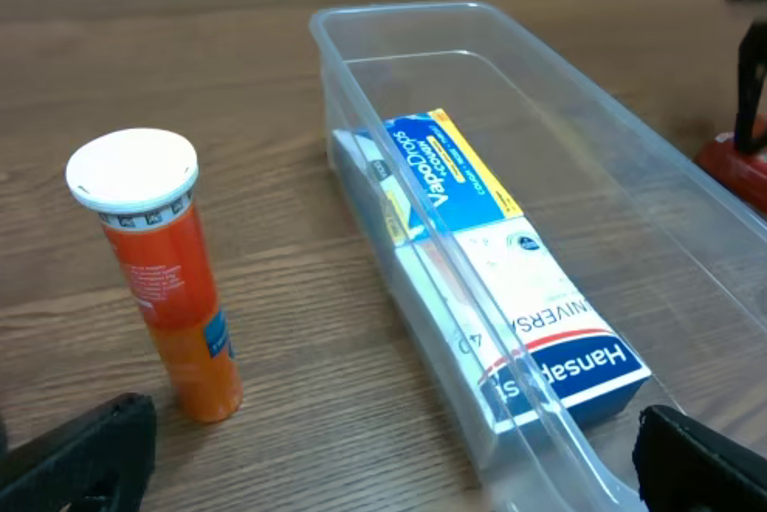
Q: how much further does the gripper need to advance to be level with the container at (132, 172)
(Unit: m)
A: 0.060
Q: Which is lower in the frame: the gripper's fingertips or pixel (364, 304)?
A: the gripper's fingertips
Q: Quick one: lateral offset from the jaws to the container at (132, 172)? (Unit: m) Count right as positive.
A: -0.070
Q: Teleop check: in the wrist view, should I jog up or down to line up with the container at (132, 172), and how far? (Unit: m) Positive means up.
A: 0.030
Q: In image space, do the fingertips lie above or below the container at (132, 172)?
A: below
